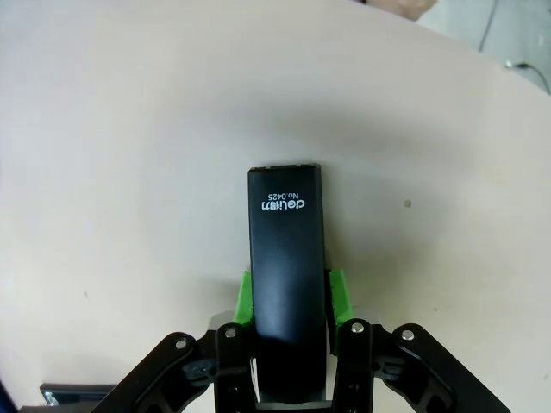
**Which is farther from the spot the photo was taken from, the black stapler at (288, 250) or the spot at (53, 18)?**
the spot at (53, 18)

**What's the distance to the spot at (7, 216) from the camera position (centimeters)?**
around 17.3 centimeters

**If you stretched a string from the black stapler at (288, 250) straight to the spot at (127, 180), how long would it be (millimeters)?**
around 100 millimeters

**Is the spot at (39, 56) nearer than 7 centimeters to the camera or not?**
no

